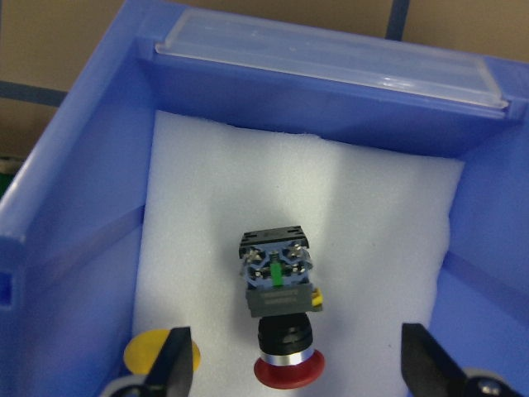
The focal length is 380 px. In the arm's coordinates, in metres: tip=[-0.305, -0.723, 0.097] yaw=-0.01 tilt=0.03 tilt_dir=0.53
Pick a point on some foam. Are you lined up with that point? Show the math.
Foam: pixel (347, 215)
Going straight down, the gripper lands at: (289, 314)
Error right in the picture ≈ 0.035 m
Error up in the picture ≈ 0.043 m
Picture right, in the arm's axes = (cos(yaw), sin(yaw)) = (cos(-0.01), sin(-0.01)) = (1.000, -0.010)
Picture up, in the arm's axes = (-sin(yaw), cos(yaw)) = (0.010, 1.000)
Move = error right × picture right + error up × picture up = 0.035 × (1.000, -0.010) + 0.043 × (0.010, 1.000) = (0.035, 0.043) m
New position = tip + move = (-0.305, -0.723) + (0.035, 0.043) = (-0.270, -0.680) m
Distance to move = √(0.035² + 0.043²) = 0.055 m
Lined up (within 0.02 m)? 0.055 ≥ 0.02, so no
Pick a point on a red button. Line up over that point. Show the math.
Red button: pixel (280, 318)
Going straight down, the gripper lands at: (289, 314)
Error right in the picture ≈ -0.004 m
Error up in the picture ≈ -0.004 m
Picture right, in the arm's axes = (cos(yaw), sin(yaw)) = (cos(-0.01), sin(-0.01)) = (1.000, -0.010)
Picture up, in the arm's axes = (-sin(yaw), cos(yaw)) = (0.010, 1.000)
Move = error right × picture right + error up × picture up = -0.004 × (1.000, -0.010) + (-0.004) × (0.010, 1.000) = (-0.004, -0.004) m
New position = tip + move = (-0.305, -0.723) + (-0.004, -0.004) = (-0.309, -0.727) m
Distance to move = √((-0.004)² + (-0.004)²) = 0.006 m
Lined up before the move (within 0.02 m)? 0.006 < 0.02, so yes
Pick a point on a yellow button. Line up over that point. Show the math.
Yellow button: pixel (147, 350)
Going straight down, the gripper lands at: (289, 314)
Error right in the picture ≈ -0.072 m
Error up in the picture ≈ -0.020 m
Picture right, in the arm's axes = (cos(yaw), sin(yaw)) = (cos(-0.01), sin(-0.01)) = (1.000, -0.010)
Picture up, in the arm's axes = (-sin(yaw), cos(yaw)) = (0.010, 1.000)
Move = error right × picture right + error up × picture up = -0.072 × (1.000, -0.010) + (-0.020) × (0.010, 1.000) = (-0.072, -0.019) m
New position = tip + move = (-0.305, -0.723) + (-0.072, -0.019) = (-0.377, -0.742) m
Distance to move = √((-0.072)² + (-0.019)²) = 0.074 m
Lined up before the move (within 0.02 m)? 0.074 ≥ 0.02, so no
